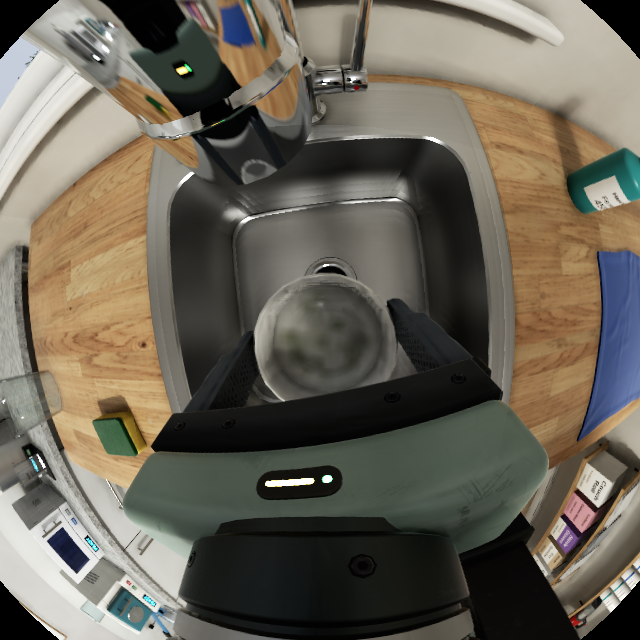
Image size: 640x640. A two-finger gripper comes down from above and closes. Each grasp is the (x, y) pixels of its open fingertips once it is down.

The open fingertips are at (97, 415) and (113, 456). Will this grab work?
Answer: No

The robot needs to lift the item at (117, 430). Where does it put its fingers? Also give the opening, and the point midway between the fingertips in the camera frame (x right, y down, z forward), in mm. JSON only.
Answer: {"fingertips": [[116, 407], [143, 453]], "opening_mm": 82, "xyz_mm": [-296, 173, 280]}

